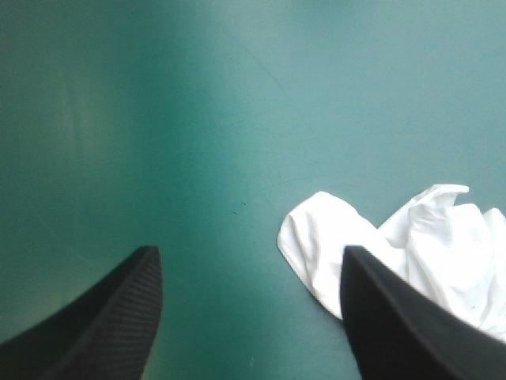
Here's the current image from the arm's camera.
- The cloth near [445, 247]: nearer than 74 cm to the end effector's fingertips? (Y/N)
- Y
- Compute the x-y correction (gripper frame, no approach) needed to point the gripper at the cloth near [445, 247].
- right by 18.5 cm, down by 12.8 cm
